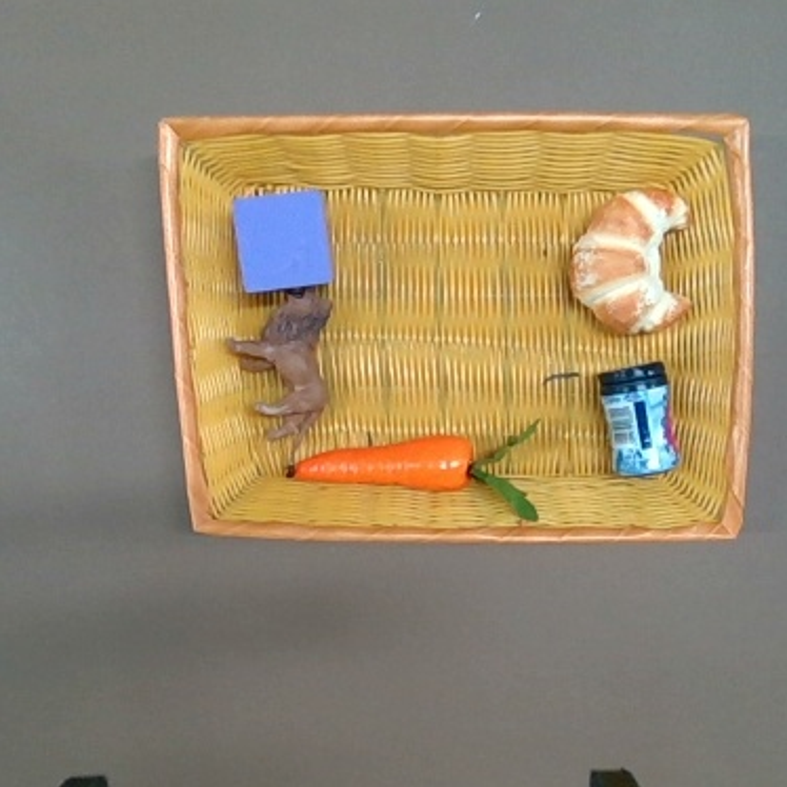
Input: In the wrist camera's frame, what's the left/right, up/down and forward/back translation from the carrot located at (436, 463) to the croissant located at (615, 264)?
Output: 122 mm to the right; 136 mm up; 38 mm back
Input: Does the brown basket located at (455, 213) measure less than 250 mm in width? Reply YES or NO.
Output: NO
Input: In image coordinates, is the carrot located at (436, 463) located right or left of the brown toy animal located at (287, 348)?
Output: Right
